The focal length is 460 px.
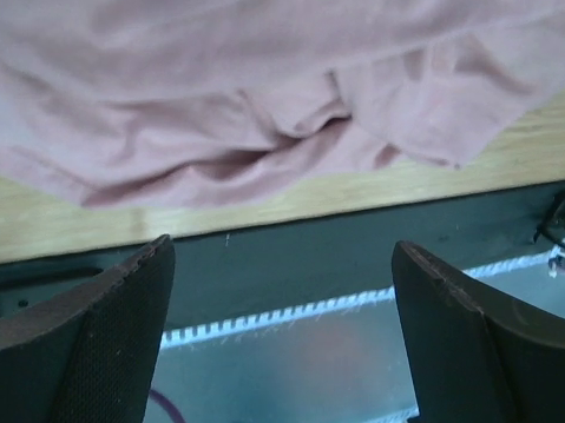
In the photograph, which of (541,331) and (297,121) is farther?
(297,121)

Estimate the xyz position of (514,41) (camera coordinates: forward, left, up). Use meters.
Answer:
(0.198, -0.103, 0.075)

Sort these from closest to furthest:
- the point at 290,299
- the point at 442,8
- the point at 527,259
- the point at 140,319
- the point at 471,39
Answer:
1. the point at 140,319
2. the point at 442,8
3. the point at 471,39
4. the point at 290,299
5. the point at 527,259

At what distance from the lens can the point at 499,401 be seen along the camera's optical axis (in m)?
0.077

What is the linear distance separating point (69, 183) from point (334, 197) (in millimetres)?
177

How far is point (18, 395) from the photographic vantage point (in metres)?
0.065

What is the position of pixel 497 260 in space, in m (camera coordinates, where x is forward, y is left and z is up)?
(0.488, -0.229, -0.053)

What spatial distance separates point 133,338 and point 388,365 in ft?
1.753

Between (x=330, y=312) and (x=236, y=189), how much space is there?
0.216 meters

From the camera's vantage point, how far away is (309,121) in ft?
0.836

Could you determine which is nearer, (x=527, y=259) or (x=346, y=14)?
(x=346, y=14)

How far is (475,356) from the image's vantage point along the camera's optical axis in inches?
3.39

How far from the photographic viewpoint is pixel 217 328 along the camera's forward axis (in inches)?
15.94

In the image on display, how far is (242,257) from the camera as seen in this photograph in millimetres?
351

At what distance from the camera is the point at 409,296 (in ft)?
0.428

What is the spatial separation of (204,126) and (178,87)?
4.7cm

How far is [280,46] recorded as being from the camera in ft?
0.631

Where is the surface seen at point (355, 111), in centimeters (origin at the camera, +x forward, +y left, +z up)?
(22.3, -3.6, 4.9)

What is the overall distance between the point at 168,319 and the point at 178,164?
0.156 m

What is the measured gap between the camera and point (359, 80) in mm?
207

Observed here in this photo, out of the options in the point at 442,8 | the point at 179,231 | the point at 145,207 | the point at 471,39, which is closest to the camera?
the point at 442,8

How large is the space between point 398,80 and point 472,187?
0.217m

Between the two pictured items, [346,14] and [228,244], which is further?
[228,244]
